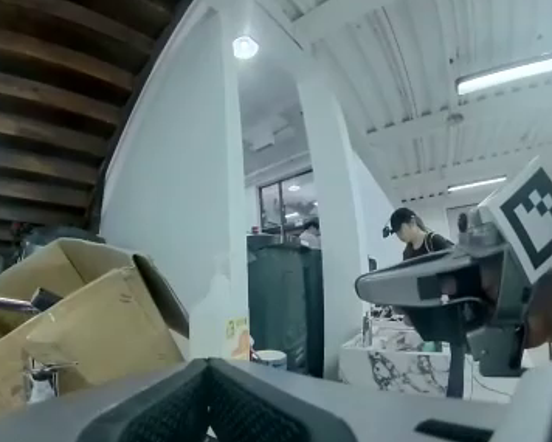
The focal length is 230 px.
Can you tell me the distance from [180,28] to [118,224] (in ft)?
5.211

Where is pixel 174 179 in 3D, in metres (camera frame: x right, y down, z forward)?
(-0.517, -0.227, 1.131)

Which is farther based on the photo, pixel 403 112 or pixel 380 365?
pixel 403 112

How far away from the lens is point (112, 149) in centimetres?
148.7

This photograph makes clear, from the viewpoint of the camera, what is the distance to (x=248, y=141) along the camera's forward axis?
6.004 m

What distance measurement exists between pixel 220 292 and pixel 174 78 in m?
1.552

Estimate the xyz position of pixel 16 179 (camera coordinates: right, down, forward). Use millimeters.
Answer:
(-1986, -390, 1107)

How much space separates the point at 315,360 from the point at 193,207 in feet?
4.351

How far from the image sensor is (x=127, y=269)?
26.6cm

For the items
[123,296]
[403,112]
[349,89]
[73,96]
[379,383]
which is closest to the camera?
[123,296]

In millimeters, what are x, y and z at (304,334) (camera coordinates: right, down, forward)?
(190, 651, 1315)

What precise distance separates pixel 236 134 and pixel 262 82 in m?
3.943

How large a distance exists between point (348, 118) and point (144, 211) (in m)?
2.410

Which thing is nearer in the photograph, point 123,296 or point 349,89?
point 123,296

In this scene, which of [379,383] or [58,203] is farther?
[58,203]

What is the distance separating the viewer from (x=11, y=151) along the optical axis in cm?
97.7

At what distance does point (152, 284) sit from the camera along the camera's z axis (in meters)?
0.302

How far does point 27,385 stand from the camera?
124mm

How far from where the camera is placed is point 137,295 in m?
0.275

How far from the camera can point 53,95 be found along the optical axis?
983mm

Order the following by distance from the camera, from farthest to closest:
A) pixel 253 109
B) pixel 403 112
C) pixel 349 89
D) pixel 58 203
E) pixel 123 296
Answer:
1. pixel 253 109
2. pixel 403 112
3. pixel 349 89
4. pixel 58 203
5. pixel 123 296

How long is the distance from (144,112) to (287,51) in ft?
3.803

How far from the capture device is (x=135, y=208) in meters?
1.375
